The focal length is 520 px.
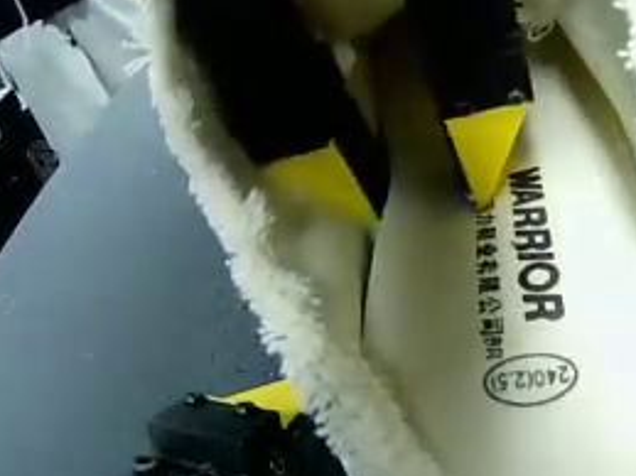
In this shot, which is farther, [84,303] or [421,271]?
[84,303]

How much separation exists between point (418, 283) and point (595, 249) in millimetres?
40

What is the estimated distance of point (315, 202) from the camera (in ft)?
0.426

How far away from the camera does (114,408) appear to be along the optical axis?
0.483 feet

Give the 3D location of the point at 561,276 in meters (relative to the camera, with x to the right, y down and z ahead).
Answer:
(0.050, 0.009, 0.099)

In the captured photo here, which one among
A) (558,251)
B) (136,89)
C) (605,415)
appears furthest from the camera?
(136,89)

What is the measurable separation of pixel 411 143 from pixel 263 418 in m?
0.091

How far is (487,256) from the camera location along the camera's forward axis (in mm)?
111

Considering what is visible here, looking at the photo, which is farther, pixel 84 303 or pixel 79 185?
pixel 79 185

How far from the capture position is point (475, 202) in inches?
4.80

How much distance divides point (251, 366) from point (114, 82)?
1.533 m

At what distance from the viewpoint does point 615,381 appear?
0.258 feet

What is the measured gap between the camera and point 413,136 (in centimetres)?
14.3

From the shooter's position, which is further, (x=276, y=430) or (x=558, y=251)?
(x=558, y=251)

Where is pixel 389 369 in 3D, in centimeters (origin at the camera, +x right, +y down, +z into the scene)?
(1.3, 2.6, 10.0)

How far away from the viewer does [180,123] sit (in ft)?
0.329

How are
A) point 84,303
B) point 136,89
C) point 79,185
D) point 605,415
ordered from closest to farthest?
1. point 605,415
2. point 84,303
3. point 79,185
4. point 136,89

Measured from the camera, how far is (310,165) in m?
0.122

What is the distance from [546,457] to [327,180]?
0.261 feet

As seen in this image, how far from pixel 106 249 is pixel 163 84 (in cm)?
12.5

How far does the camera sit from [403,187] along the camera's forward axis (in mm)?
134

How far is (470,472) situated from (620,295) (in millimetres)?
46

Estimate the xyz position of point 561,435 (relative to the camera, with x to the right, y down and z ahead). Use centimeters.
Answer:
(3.8, 3.5, 7.7)
